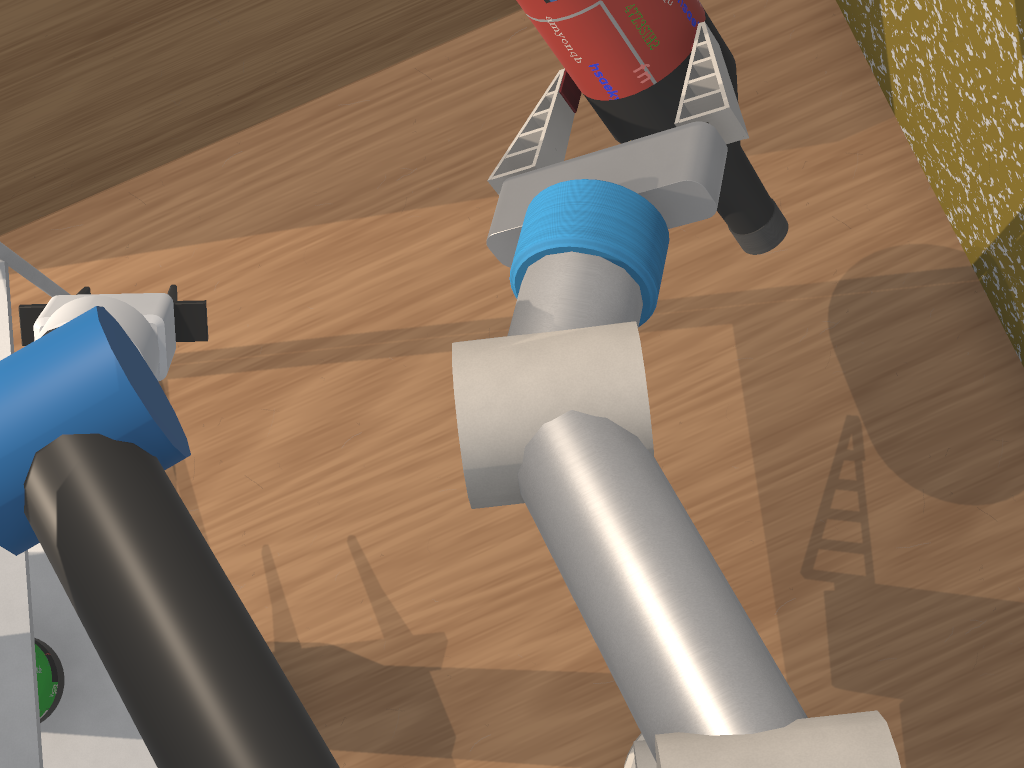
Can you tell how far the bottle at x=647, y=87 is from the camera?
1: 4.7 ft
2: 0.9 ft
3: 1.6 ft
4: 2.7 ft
4
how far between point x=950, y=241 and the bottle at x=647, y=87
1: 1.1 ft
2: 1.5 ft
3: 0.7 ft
2
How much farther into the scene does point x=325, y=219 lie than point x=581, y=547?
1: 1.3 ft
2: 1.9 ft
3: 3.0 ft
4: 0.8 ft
2
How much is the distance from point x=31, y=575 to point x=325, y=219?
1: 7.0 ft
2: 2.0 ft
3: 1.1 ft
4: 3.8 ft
3
